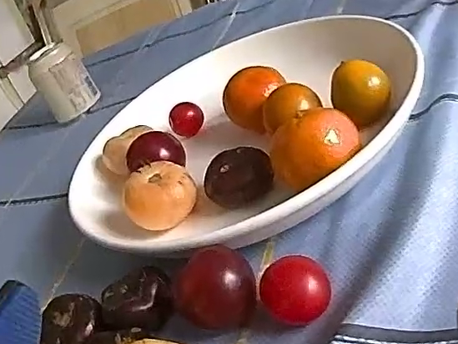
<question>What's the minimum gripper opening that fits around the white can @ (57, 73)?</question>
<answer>2.5 inches</answer>
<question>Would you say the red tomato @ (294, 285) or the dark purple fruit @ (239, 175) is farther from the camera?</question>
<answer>the dark purple fruit</answer>
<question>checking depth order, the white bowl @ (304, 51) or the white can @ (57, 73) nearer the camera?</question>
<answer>the white bowl</answer>
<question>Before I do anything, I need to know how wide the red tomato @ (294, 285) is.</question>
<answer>1.2 inches</answer>
